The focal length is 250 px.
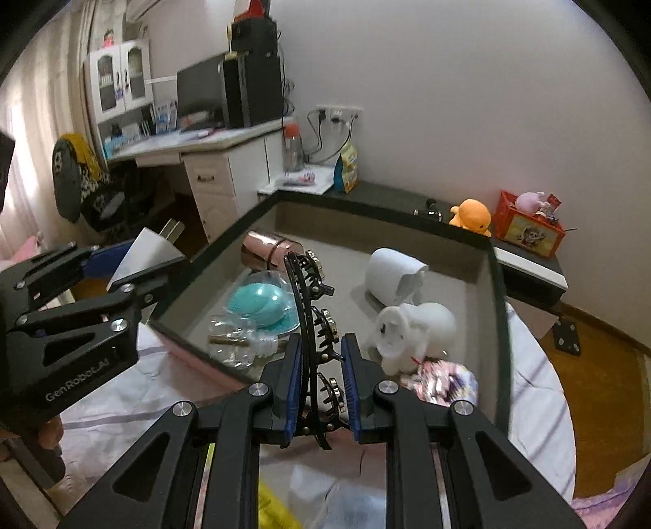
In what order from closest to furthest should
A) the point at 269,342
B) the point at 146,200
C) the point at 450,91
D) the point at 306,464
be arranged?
the point at 306,464, the point at 269,342, the point at 450,91, the point at 146,200

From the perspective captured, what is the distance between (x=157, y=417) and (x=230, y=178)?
953mm

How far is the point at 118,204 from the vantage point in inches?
48.99

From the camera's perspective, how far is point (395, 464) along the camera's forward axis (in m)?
0.045

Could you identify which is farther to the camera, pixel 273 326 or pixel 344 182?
pixel 344 182

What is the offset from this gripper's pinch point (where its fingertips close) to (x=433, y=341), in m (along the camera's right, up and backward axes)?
(0.082, -0.009, -0.037)

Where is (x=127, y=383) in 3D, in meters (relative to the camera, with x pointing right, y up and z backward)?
(-0.183, -0.099, -0.171)

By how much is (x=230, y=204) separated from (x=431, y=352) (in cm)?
104.5

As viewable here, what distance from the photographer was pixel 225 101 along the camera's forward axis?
0.865 metres

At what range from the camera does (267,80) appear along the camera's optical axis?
89.0 centimetres

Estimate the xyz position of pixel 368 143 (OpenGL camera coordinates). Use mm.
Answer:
(236, 664, -1089)

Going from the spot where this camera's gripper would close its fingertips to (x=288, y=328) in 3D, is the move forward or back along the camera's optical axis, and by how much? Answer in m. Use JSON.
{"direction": "forward", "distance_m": 0.082}

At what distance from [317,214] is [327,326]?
0.217 meters

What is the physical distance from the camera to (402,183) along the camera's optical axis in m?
1.147

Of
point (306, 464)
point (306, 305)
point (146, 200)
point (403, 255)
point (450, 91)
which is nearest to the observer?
point (306, 305)

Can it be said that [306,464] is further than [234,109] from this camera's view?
No

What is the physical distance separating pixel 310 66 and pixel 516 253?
1285 mm

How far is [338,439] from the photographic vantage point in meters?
0.152

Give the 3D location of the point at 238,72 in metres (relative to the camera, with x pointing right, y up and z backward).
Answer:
(-0.352, 0.885, -0.761)

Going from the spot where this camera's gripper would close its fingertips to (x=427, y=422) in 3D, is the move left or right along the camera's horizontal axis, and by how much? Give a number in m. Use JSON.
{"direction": "right", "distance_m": 0.031}

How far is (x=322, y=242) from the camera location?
313 millimetres

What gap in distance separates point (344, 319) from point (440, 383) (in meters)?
0.105

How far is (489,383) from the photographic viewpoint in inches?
5.65

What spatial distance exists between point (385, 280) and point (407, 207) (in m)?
0.916

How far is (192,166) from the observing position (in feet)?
3.099

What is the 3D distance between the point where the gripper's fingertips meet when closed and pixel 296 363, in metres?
0.042
